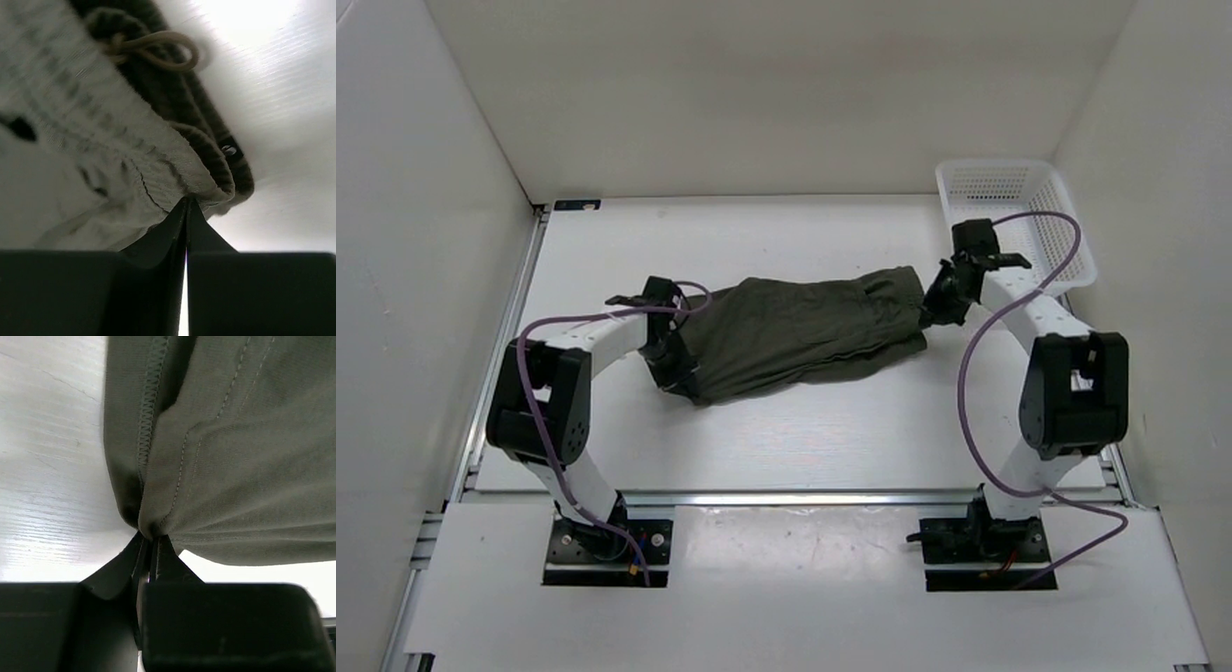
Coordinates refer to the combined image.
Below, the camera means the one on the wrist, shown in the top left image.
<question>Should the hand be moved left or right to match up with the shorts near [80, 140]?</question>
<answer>For the shorts near [80, 140], it's left.</answer>
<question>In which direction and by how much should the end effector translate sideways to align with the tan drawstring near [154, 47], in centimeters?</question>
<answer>Close to 2.3 centimeters left.</answer>
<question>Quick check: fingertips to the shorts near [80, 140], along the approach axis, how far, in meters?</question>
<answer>Close to 0.061 meters.</answer>
